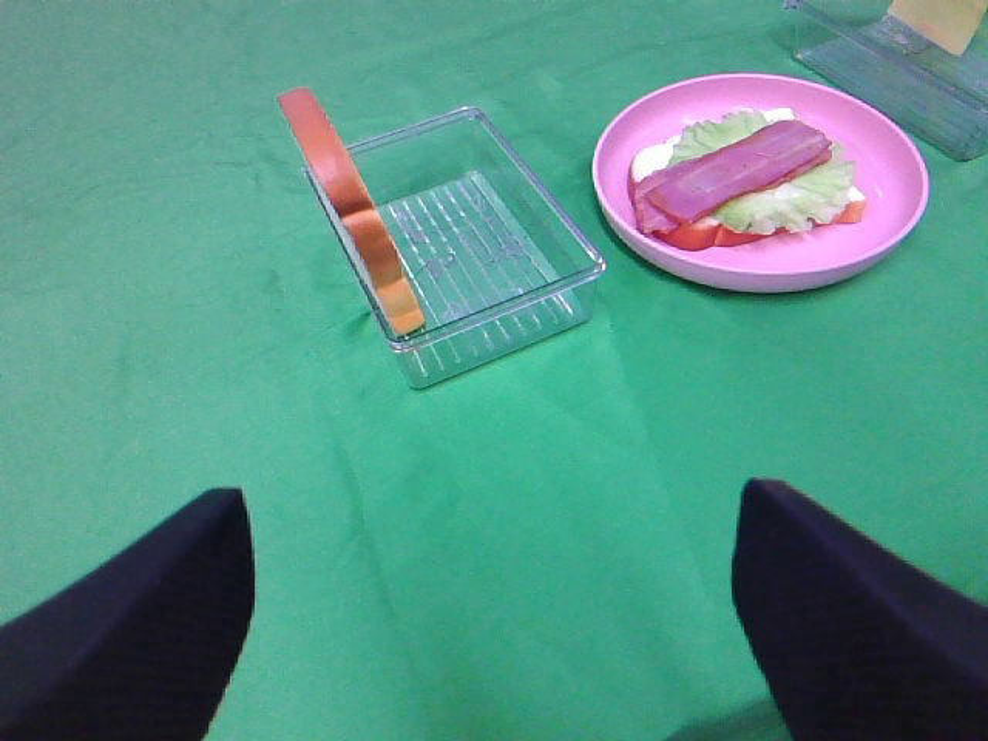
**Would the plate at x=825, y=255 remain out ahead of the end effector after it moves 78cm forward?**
No

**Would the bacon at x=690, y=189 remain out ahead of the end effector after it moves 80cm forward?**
No

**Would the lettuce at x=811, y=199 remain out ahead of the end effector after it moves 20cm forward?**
Yes

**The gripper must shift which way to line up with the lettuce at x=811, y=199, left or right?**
Right

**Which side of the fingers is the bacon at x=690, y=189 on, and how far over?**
13.3cm right

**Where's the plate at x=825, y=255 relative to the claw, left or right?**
Right

